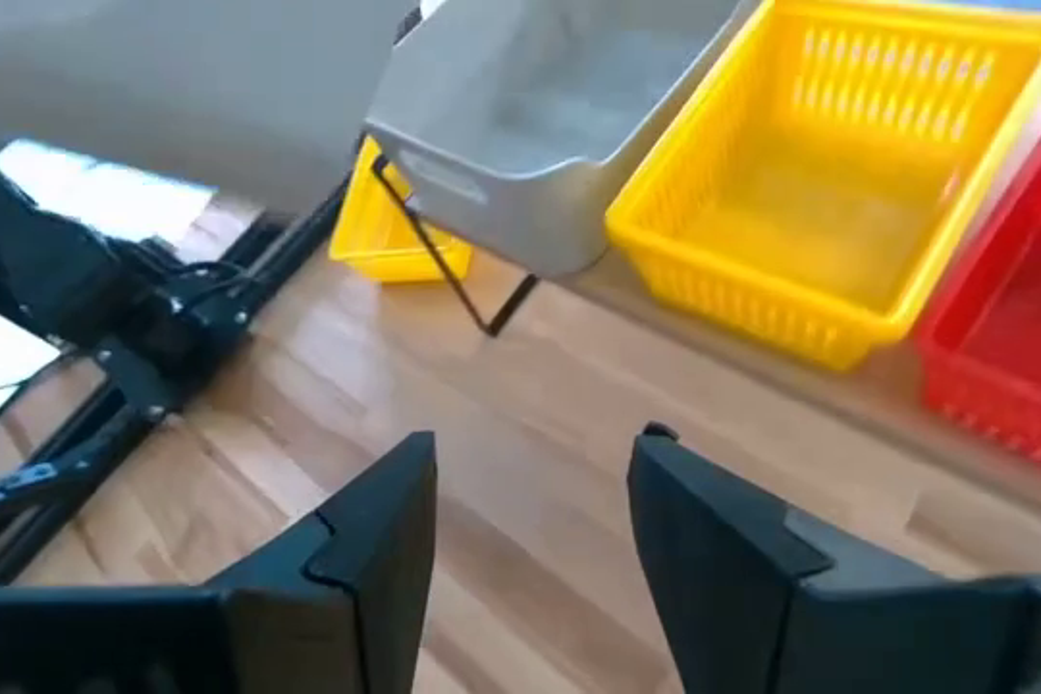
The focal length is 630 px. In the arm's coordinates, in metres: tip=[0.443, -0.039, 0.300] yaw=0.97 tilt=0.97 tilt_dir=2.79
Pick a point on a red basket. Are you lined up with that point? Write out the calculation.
Red basket: pixel (999, 336)
Where the gripper would land, going straight down: (680, 656)
Gap right in the picture ≈ 0.156 m
Gap up in the picture ≈ 0.102 m
Picture right, in the arm's axes = (cos(yaw), sin(yaw)) = (cos(0.97), sin(0.97)) = (0.565, 0.825)
Picture up, in the arm's axes = (-sin(yaw), cos(yaw)) = (-0.825, 0.565)
Move = gap right × picture right + gap up × picture up = 0.156 × (0.565, 0.825) + 0.102 × (-0.825, 0.565) = (0.004, 0.186) m
New position = tip + move = (0.443, -0.039) + (0.004, 0.186) = (0.447, 0.147) m
Distance to move = √(0.004² + 0.186²) = 0.186 m
Lined up (within 0.02 m)? 0.186 ≥ 0.02, so no
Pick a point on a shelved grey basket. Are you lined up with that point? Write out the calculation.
Shelved grey basket: pixel (536, 87)
Where the gripper would land, going straight down: (680, 656)
Gap right in the picture ≈ -0.028 m
Gap up in the picture ≈ 0.331 m
Picture right, in the arm's axes = (cos(yaw), sin(yaw)) = (cos(0.97), sin(0.97)) = (0.565, 0.825)
Picture up, in the arm's axes = (-sin(yaw), cos(yaw)) = (-0.825, 0.565)
Move = gap right × picture right + gap up × picture up = -0.028 × (0.565, 0.825) + 0.331 × (-0.825, 0.565) = (-0.289, 0.164) m
New position = tip + move = (0.443, -0.039) + (-0.289, 0.164) = (0.154, 0.125) m
Distance to move = √((-0.289)² + 0.164²) = 0.332 m
Lined up (within 0.02 m)? 0.332 ≥ 0.02, so no
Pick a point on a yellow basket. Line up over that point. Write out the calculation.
Yellow basket: pixel (795, 209)
Where the gripper would land, going straight down: (680, 656)
Gap right in the picture ≈ 0.095 m
Gap up in the picture ≈ 0.179 m
Picture right, in the arm's axes = (cos(yaw), sin(yaw)) = (cos(0.97), sin(0.97)) = (0.565, 0.825)
Picture up, in the arm's axes = (-sin(yaw), cos(yaw)) = (-0.825, 0.565)
Move = gap right × picture right + gap up × picture up = 0.095 × (0.565, 0.825) + 0.179 × (-0.825, 0.565) = (-0.094, 0.180) m
New position = tip + move = (0.443, -0.039) + (-0.094, 0.180) = (0.349, 0.141) m
Distance to move = √((-0.094)² + 0.180²) = 0.203 m
Lined up before moving (within 0.02 m)? 0.203 ≥ 0.02, so no
